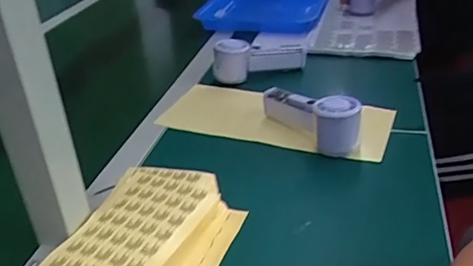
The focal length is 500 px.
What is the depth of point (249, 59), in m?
0.797
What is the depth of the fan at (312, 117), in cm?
65.6
